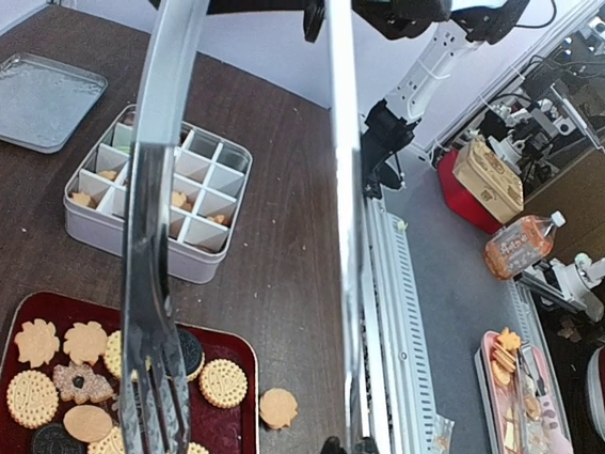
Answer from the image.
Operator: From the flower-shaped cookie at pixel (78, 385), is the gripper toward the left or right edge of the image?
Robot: Right
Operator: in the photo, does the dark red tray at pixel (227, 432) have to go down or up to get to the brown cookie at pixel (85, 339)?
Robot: Up
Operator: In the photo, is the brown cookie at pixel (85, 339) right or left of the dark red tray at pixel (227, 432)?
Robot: Left
